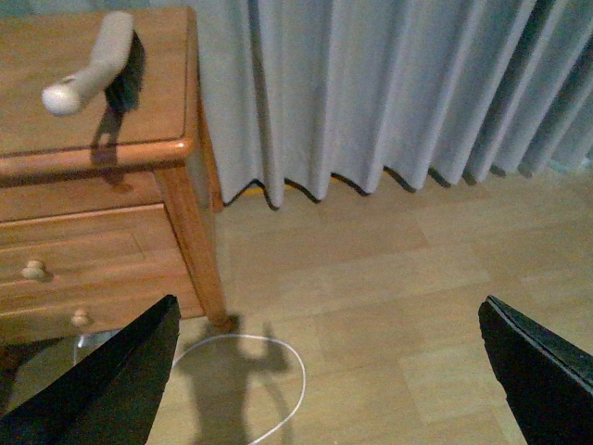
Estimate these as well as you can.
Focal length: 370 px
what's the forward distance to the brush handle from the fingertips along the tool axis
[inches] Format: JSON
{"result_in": 8.0}
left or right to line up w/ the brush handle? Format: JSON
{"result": "left"}
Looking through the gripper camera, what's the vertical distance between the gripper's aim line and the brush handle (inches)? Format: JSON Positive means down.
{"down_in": -0.8}
